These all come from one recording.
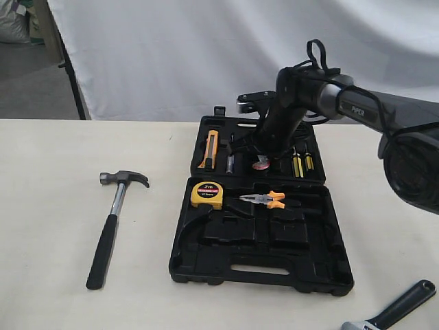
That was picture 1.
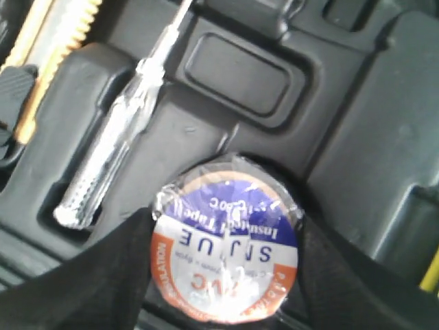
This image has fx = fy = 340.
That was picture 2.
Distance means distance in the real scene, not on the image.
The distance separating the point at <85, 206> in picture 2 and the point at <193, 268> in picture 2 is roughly 7.1 centimetres.
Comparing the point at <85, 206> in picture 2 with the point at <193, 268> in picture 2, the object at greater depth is the point at <85, 206> in picture 2.
